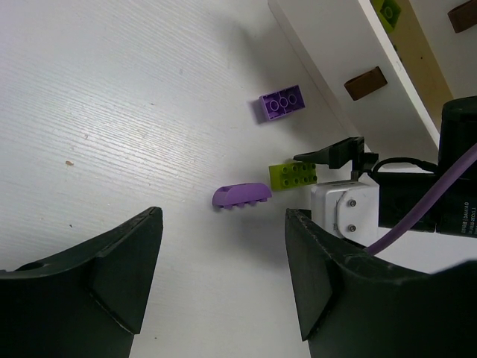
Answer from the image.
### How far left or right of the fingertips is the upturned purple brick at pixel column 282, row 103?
right 67 millimetres

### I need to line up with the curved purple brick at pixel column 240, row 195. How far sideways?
right 13 millimetres

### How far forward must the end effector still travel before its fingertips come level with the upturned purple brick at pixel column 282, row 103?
approximately 236 millimetres

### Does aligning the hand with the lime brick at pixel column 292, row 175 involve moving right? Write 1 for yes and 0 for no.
1

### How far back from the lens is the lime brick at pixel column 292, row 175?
approximately 380 millimetres

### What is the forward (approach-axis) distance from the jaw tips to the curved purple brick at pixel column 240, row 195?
approximately 111 millimetres

